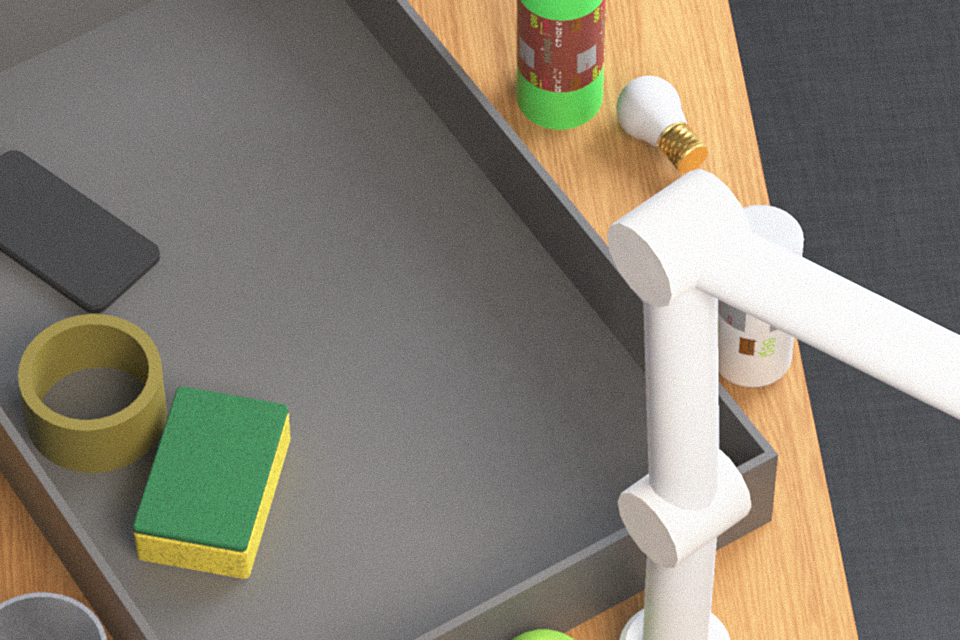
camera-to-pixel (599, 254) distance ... 8.4 ft
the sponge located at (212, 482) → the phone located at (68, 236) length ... 0.8 ft
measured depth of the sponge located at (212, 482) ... 8.2 ft
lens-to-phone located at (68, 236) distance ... 8.7 ft
